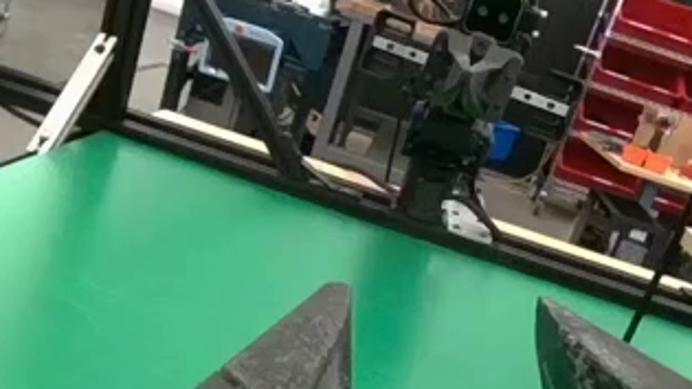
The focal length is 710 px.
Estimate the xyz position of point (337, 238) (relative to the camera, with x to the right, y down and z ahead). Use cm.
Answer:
(-0.8, 4.2, 67.9)

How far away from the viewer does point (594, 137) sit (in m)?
3.362

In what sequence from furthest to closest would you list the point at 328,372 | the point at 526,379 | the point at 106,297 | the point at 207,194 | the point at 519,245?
the point at 519,245 → the point at 207,194 → the point at 526,379 → the point at 106,297 → the point at 328,372

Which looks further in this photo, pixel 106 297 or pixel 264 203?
pixel 264 203

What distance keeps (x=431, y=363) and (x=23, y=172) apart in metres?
0.373

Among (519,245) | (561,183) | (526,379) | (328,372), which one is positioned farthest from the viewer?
(561,183)

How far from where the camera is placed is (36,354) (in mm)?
379

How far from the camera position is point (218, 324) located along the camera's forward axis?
0.465 m

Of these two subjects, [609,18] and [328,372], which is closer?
[328,372]

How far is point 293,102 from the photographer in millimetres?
3155

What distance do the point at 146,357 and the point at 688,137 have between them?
3.123m

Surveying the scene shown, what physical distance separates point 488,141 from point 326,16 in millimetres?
2047

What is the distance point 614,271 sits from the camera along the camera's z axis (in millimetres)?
793

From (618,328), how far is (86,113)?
0.574m

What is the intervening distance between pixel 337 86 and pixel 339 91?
0.023 m

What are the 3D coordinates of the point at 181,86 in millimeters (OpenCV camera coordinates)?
(-650, -426, 2819)

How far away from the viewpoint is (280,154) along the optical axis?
0.751m

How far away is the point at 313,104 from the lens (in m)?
3.053

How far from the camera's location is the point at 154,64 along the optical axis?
3792mm

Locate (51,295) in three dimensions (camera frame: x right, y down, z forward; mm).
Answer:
(-180, 62, 438)

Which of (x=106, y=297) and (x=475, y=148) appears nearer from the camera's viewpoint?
(x=106, y=297)

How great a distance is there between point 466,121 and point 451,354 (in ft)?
0.913

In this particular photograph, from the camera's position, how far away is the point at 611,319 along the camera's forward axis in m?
0.679
